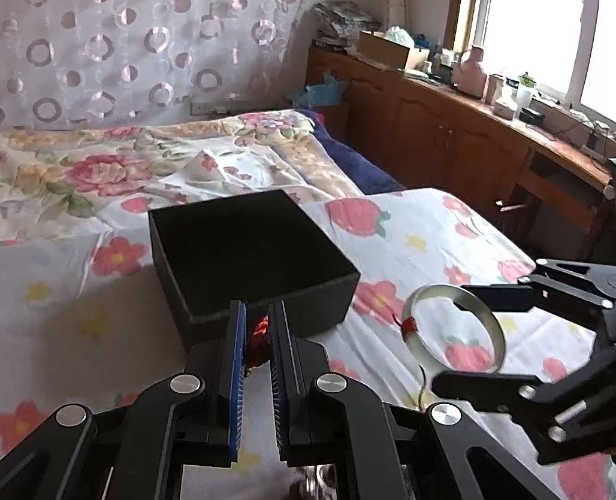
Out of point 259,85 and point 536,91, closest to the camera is point 536,91.
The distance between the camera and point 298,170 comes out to 43.5in.
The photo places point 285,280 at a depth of 12.6in.
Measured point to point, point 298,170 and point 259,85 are 46.9in apart.
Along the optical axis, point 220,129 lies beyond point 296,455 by 47.6in.
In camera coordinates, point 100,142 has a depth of 42.5in.
